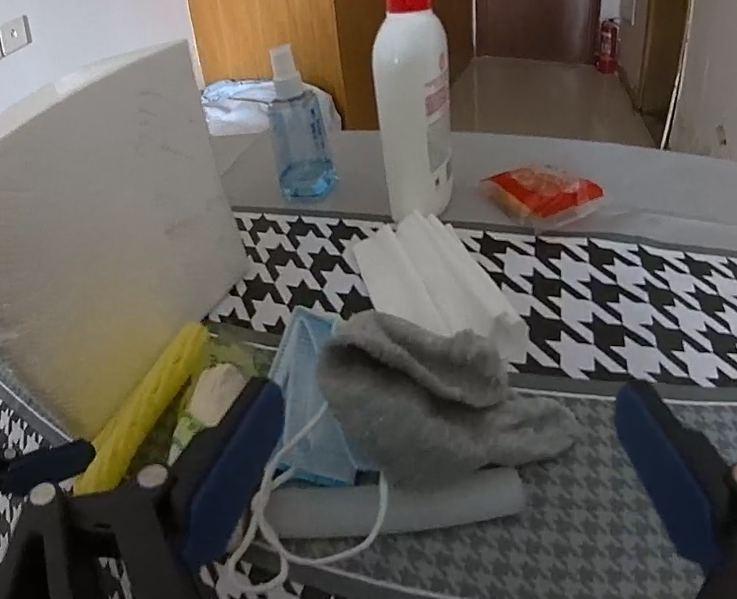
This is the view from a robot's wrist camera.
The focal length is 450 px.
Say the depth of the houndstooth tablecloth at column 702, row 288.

22.1 cm

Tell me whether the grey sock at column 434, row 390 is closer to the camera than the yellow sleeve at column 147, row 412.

Yes

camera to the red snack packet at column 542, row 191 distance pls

28.2 cm

